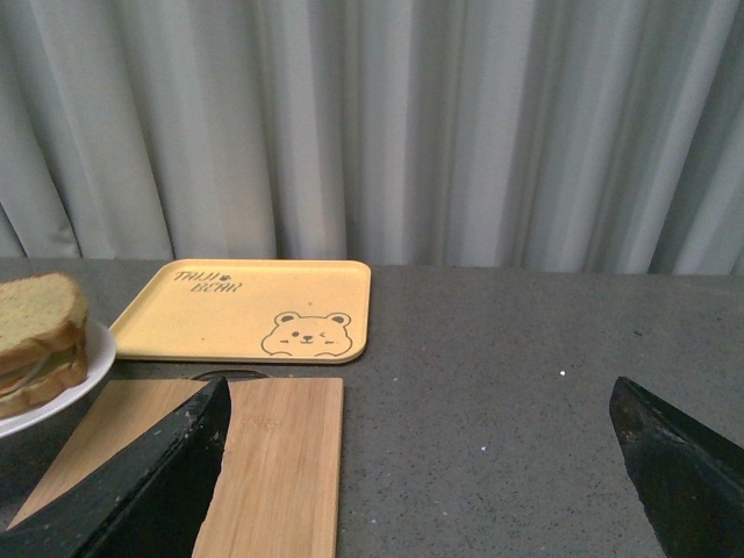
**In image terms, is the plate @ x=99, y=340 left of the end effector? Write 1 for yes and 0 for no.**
1

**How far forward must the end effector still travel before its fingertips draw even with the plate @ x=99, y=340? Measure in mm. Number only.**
264

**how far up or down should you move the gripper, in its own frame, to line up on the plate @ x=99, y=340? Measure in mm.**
186 down

